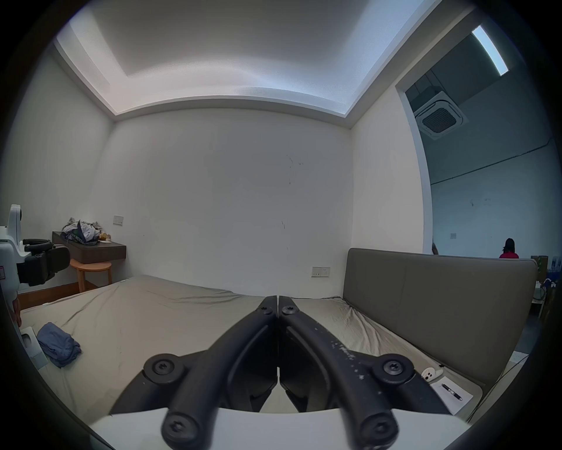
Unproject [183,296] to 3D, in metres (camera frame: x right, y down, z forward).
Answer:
(-0.742, 0.538, 1.052)

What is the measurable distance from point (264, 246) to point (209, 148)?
1.098m

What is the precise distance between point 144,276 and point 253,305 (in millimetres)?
1098

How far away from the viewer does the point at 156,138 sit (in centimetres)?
135.5

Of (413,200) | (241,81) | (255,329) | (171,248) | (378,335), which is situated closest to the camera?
(255,329)

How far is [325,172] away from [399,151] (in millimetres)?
769

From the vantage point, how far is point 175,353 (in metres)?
0.461

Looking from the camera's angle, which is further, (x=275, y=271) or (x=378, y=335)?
(x=275, y=271)

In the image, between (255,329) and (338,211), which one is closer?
(255,329)

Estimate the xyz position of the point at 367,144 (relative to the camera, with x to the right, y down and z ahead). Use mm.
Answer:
(834, -778, 1338)

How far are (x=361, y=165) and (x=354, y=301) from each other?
1267 millimetres

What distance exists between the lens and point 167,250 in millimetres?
1311

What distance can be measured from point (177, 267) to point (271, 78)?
2.274m

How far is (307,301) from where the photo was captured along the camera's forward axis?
4.417 feet

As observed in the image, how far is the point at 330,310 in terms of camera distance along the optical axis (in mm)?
1172

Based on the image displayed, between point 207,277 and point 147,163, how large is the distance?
4.502ft

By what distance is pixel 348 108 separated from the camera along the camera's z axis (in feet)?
5.064

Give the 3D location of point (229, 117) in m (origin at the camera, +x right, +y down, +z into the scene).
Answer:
(-0.552, -1.159, 1.484)

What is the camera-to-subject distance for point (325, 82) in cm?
139.4

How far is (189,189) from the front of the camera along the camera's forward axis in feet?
4.532

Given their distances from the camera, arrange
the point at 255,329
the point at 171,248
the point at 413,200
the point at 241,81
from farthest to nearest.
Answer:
the point at 241,81
the point at 171,248
the point at 413,200
the point at 255,329

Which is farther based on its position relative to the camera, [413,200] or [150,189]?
[150,189]

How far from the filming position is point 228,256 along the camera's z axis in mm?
1389
